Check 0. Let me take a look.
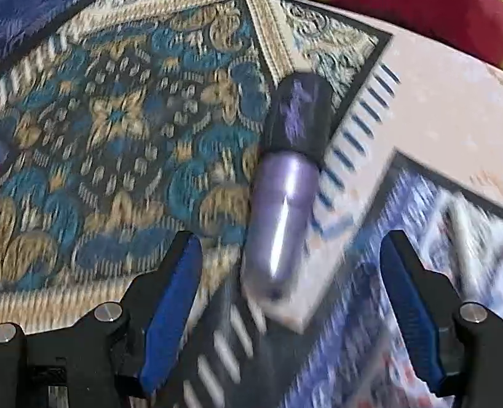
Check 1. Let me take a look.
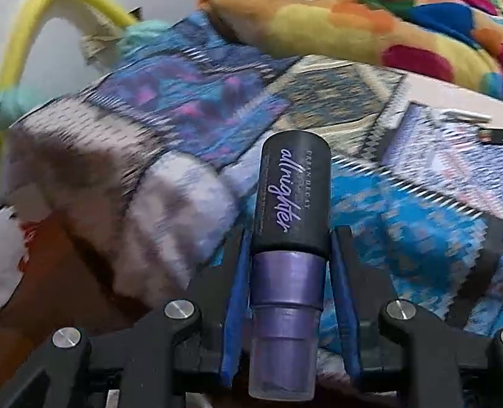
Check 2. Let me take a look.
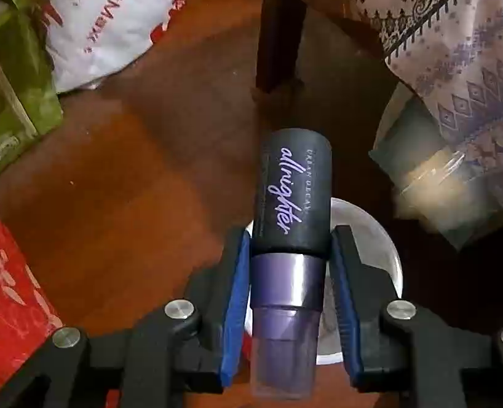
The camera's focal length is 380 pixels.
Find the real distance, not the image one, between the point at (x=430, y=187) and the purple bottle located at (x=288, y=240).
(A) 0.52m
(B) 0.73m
(A)
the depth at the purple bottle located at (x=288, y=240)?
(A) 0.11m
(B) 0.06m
(A)
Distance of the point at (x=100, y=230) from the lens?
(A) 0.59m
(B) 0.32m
(A)
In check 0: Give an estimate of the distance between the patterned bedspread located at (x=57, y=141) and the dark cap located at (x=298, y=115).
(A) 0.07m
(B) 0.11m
(B)
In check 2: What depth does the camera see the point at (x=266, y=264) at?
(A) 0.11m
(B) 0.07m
(A)
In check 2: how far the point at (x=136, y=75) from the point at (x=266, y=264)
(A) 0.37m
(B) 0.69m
(B)
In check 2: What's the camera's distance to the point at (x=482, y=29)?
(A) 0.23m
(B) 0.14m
(A)
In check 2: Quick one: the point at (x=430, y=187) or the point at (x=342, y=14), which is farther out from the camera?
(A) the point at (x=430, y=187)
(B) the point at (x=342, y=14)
(A)
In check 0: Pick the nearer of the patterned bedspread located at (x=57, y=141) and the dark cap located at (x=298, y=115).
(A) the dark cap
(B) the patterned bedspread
(A)
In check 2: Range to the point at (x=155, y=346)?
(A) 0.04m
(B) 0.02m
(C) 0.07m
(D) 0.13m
(C)
